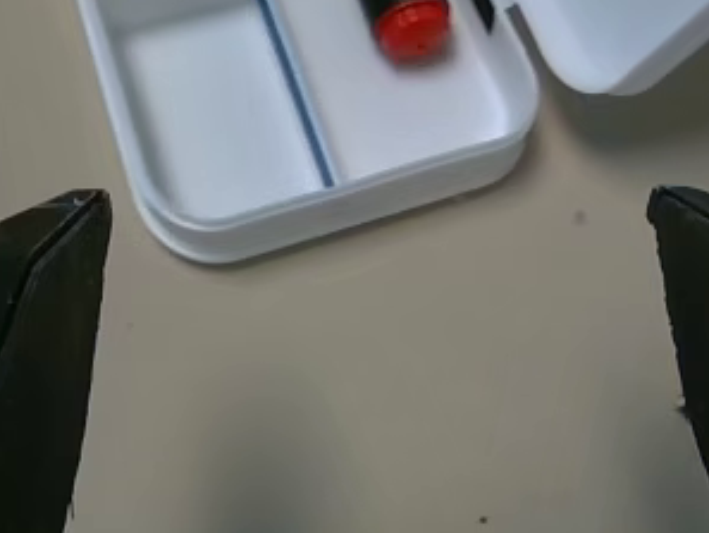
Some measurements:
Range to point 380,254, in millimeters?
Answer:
198 mm
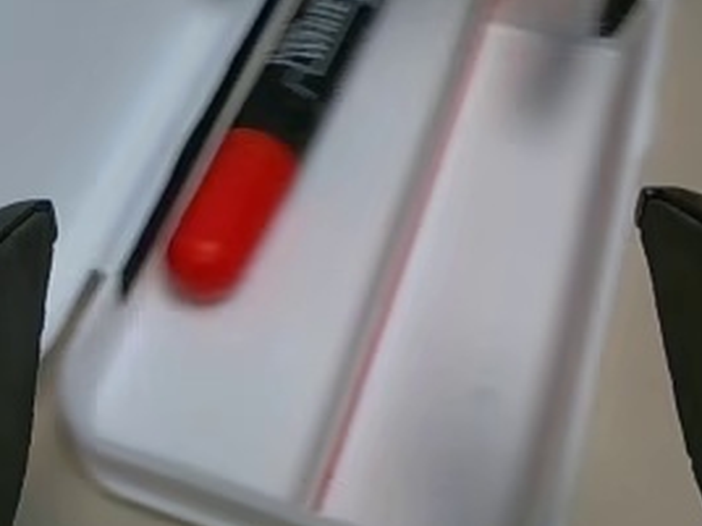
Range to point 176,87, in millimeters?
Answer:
210 mm
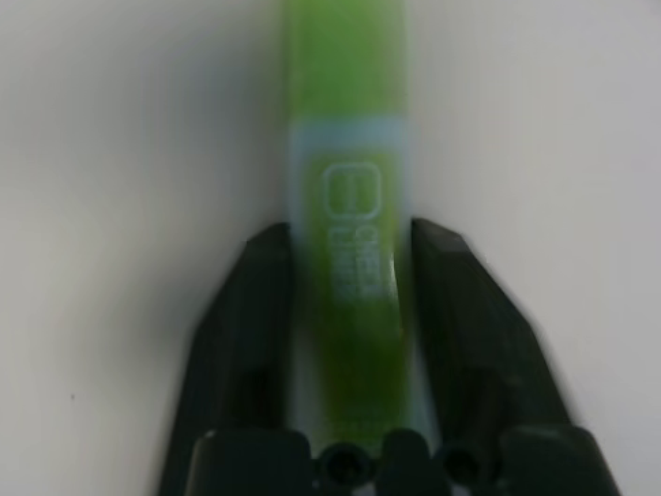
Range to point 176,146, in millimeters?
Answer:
119 mm
